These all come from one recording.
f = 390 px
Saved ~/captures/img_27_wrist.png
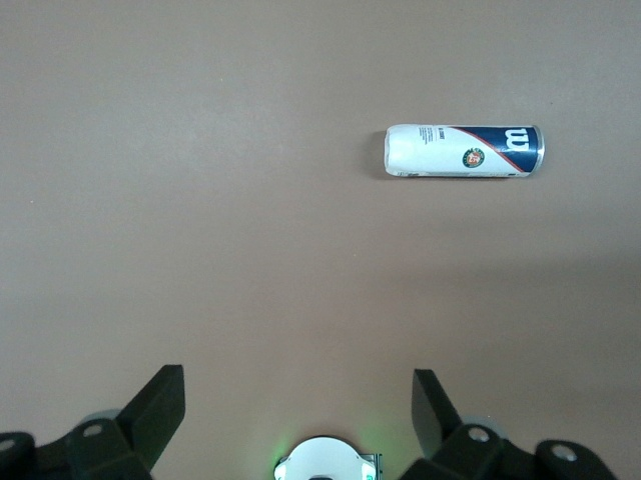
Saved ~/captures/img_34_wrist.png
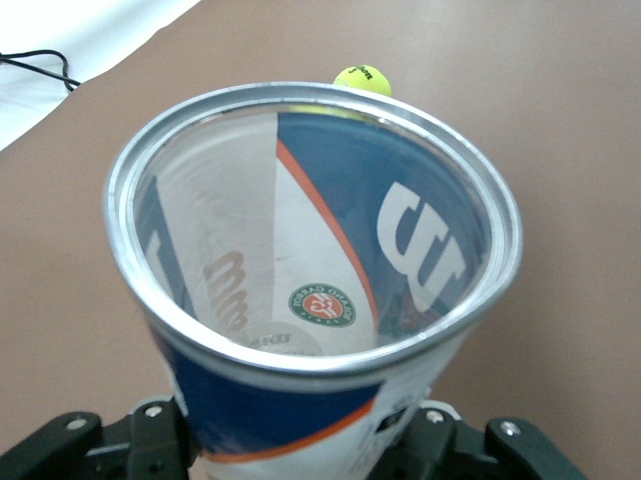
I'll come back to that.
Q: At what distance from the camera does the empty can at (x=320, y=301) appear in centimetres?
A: About 18.6cm.
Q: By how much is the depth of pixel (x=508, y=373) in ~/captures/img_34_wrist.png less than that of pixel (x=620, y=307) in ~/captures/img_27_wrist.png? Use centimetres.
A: 38.5cm.
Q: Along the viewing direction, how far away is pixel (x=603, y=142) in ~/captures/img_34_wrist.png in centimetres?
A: About 41.8cm.
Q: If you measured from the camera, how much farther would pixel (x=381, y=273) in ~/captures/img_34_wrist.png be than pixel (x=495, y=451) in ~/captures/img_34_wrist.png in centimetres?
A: About 6.6cm.
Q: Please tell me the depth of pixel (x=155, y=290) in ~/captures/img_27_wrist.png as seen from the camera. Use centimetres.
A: About 67.2cm.
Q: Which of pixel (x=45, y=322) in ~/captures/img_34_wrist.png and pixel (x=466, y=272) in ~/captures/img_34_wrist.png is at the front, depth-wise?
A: Pixel (x=466, y=272) in ~/captures/img_34_wrist.png.
